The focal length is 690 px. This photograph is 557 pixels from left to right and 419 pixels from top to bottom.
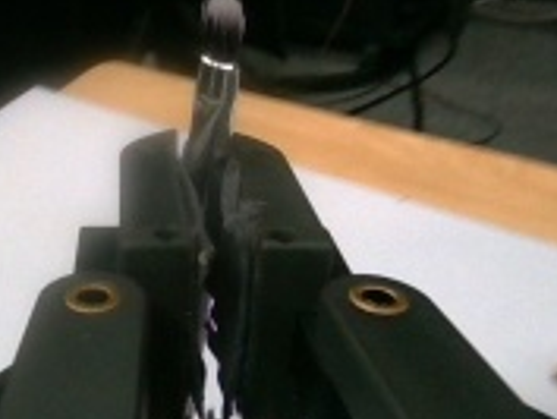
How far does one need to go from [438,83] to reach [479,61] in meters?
0.139

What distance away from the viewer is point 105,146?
57.3cm

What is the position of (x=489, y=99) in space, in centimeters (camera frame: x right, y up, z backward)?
(47.5, 26.0, -171.1)

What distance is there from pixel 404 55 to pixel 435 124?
0.290 metres

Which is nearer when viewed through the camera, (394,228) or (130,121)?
(394,228)

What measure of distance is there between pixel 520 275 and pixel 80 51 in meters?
1.247

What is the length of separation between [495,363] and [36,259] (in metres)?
0.297

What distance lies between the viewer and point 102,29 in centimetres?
149.8

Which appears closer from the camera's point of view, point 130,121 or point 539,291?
point 539,291

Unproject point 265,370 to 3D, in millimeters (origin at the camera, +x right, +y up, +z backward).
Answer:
(-2, -19, -83)

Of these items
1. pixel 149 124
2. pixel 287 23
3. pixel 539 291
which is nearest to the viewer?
pixel 539 291

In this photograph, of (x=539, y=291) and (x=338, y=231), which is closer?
(x=539, y=291)

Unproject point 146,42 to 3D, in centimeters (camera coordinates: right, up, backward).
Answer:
(-32.0, 40.7, -162.6)

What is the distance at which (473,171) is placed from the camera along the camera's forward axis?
0.538 metres

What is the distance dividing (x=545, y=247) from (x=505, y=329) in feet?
0.234

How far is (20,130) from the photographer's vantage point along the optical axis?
60.9cm

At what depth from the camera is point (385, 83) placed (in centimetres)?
179.9

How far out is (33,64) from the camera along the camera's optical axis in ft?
4.448

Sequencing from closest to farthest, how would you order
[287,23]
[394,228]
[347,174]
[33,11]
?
[394,228], [347,174], [33,11], [287,23]

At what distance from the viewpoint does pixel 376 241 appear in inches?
18.18

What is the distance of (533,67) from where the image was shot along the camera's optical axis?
5.848 ft

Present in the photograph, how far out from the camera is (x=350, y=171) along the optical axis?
551 mm

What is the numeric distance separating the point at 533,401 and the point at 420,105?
1395 millimetres
